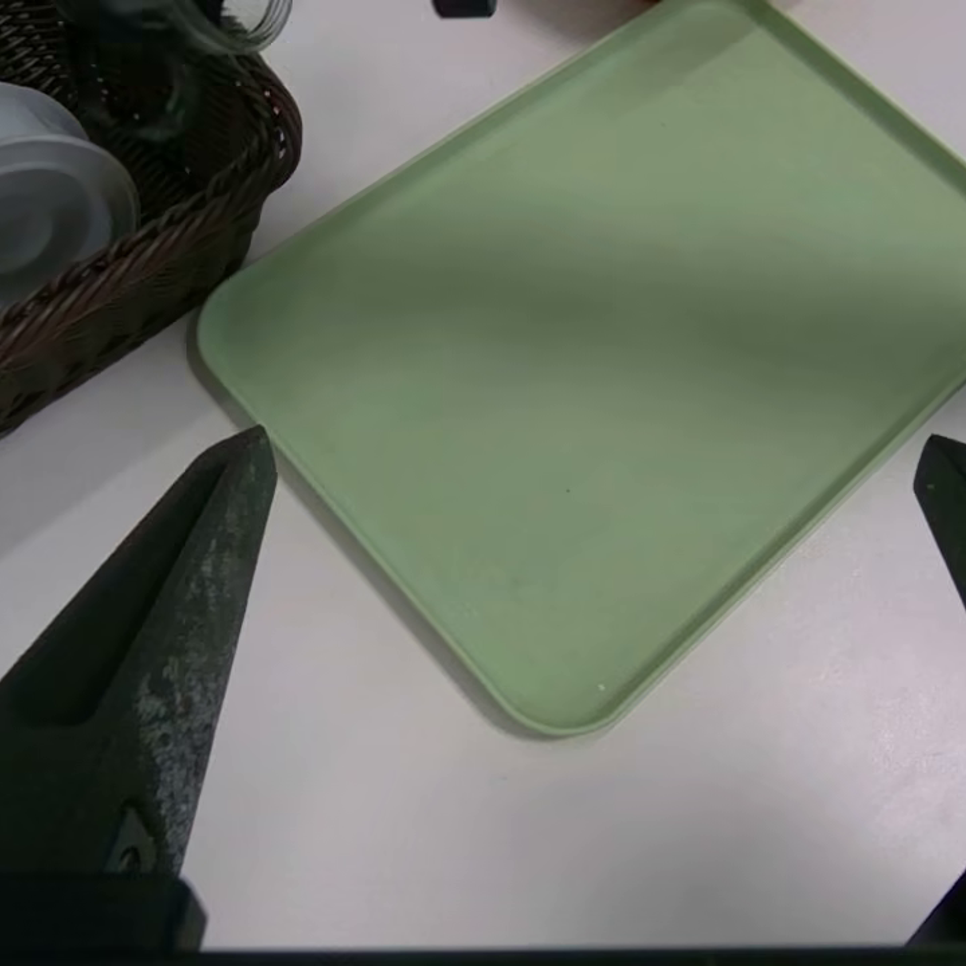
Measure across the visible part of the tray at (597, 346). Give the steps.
Physical size ≈ 27.1 cm
Edges: (451, 137), (820, 518)
Size in the image = √((820 - 451)² + (518 - 137)²) = 530 px
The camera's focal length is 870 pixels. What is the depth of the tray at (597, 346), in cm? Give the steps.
Depth = focal length × physical size / size in the image = 870 × 27.1 / 530 = 44.5 cm
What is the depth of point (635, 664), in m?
0.370
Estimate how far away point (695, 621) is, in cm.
37.8
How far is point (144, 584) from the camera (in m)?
0.090
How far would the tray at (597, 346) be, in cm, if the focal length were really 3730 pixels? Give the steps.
Depth = focal length × physical size / size in the image = 3730 × 27.1 / 530 = 190.7 cm
